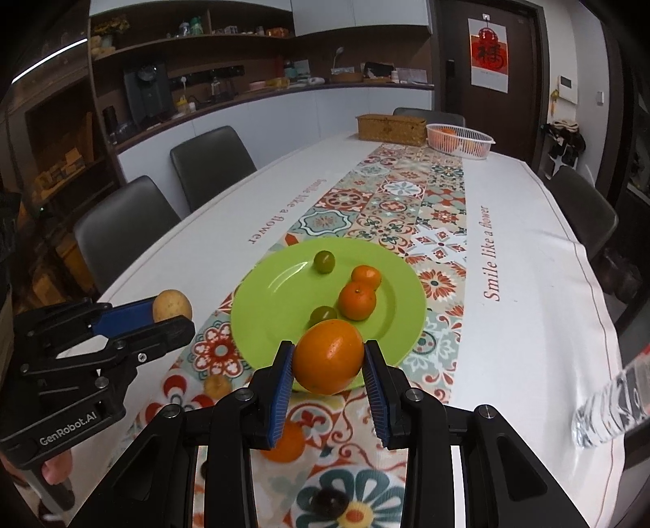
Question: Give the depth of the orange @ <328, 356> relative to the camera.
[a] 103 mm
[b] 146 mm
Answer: a

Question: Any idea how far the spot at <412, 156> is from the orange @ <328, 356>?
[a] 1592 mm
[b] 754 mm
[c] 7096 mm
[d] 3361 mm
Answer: b

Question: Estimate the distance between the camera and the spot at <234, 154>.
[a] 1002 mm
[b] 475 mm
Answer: a

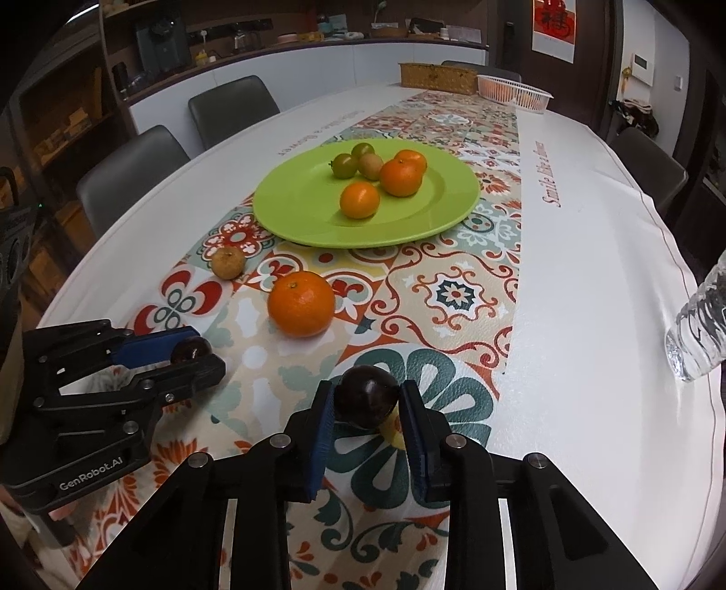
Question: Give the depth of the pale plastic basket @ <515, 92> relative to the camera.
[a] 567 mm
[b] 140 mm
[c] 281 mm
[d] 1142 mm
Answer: a

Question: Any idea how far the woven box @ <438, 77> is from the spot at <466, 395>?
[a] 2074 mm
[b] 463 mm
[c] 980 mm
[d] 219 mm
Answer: c

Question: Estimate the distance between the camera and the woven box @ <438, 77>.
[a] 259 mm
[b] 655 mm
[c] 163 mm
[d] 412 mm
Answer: b

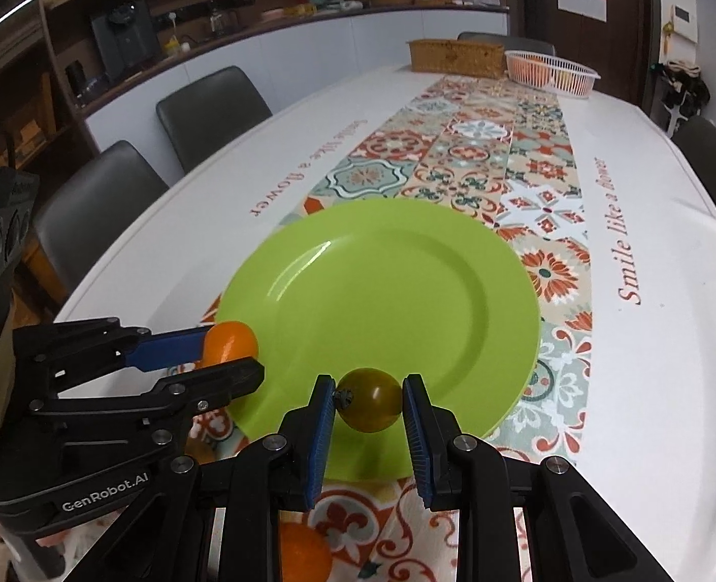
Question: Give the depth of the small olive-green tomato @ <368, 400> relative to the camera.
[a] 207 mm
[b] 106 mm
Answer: b

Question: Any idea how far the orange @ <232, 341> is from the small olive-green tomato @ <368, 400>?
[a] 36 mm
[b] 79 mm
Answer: b

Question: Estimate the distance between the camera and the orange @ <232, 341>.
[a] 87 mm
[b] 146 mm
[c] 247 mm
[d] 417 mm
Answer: b

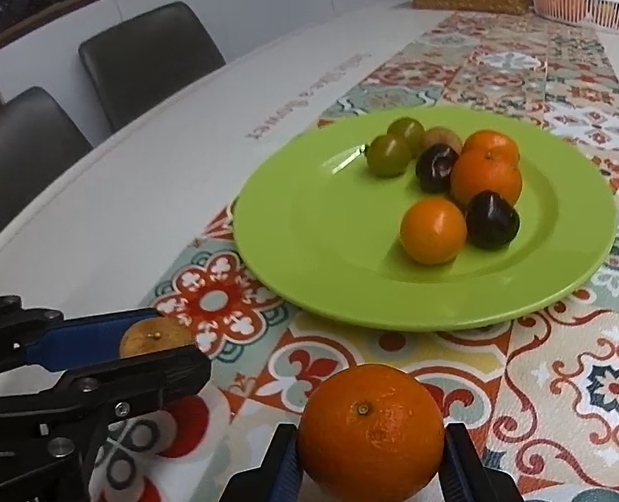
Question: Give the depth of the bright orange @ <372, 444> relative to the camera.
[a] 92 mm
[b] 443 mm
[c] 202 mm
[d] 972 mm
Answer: a

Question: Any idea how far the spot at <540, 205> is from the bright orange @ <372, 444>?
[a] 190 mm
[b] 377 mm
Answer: a

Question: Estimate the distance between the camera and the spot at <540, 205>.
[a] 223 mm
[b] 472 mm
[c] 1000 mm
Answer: a

